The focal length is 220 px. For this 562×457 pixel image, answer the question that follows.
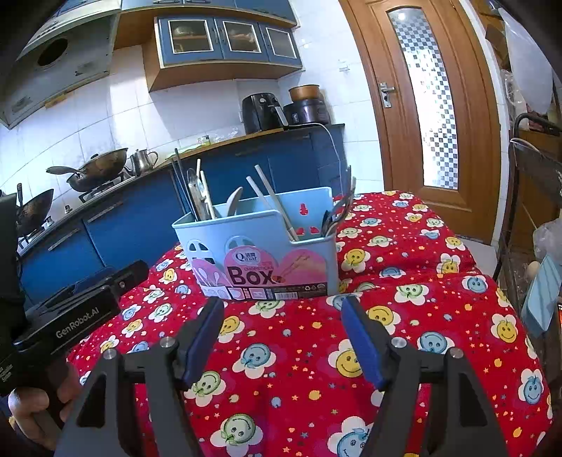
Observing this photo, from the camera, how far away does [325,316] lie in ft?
0.671

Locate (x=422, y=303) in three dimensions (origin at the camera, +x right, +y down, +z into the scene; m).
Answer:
(0.142, 0.059, 0.177)

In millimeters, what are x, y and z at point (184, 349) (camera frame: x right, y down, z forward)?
(-38, 41, 70)

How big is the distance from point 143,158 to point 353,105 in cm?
137.3

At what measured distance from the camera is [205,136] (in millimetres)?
1160

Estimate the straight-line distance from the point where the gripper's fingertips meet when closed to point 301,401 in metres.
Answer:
0.083

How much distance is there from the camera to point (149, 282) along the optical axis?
1.164ft

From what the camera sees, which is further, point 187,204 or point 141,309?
point 187,204

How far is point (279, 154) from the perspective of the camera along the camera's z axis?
40.82 inches

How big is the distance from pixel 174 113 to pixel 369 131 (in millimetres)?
1289

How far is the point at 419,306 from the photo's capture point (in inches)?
6.91

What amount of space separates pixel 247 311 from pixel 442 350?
20.7 centimetres

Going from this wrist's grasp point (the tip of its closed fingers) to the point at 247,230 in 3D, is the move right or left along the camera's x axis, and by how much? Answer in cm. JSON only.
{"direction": "left", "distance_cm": 3.4}

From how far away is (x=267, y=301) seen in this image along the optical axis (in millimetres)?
247

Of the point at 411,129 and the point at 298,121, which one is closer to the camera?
the point at 411,129

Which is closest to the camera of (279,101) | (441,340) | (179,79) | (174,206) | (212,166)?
(441,340)

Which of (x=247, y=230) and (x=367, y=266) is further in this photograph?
(x=367, y=266)

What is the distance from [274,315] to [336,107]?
158.5cm

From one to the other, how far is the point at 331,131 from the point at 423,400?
151.8 cm

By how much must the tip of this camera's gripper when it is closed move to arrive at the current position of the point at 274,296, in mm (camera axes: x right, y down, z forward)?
(-10, 24, 118)

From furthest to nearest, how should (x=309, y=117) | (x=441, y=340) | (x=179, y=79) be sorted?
(x=309, y=117), (x=179, y=79), (x=441, y=340)

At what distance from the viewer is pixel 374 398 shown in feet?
0.379

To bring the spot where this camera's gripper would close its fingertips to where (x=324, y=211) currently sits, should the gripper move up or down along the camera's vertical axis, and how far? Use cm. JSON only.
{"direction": "up", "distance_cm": 7.5}

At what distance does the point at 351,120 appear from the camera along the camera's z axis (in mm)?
1297

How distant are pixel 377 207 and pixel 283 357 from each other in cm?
35.2

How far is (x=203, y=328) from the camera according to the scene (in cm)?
8.5

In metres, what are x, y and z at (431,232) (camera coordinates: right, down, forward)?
(0.235, -0.019, 0.279)
